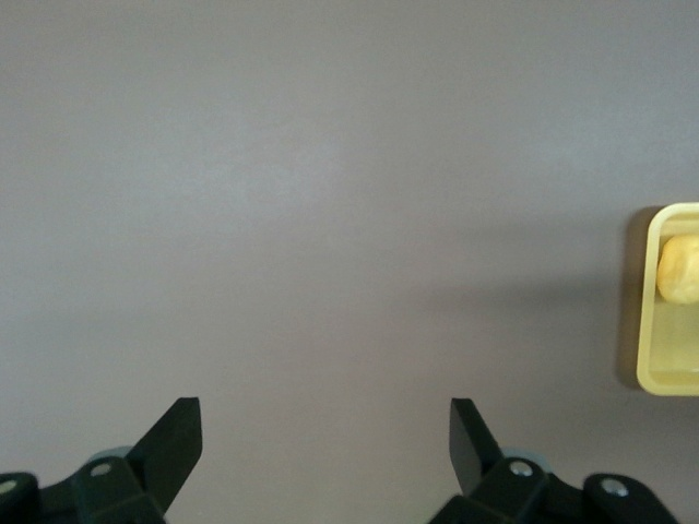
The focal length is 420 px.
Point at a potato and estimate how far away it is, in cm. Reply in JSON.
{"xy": [679, 270], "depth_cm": 53.8}
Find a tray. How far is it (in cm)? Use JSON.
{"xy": [655, 377], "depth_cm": 58.7}
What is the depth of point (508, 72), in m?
0.553
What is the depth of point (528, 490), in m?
0.097
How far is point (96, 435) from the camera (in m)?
0.690
